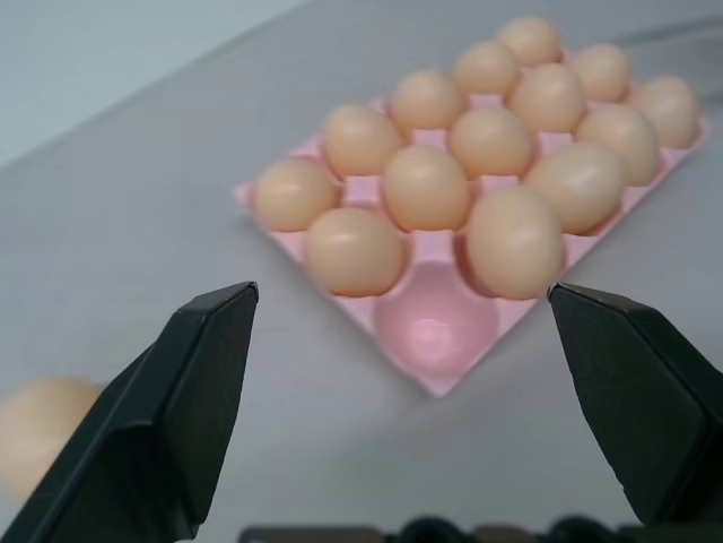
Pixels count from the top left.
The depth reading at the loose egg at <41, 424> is 0.15m.
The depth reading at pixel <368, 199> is 0.20m.
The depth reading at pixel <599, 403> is 0.08m.
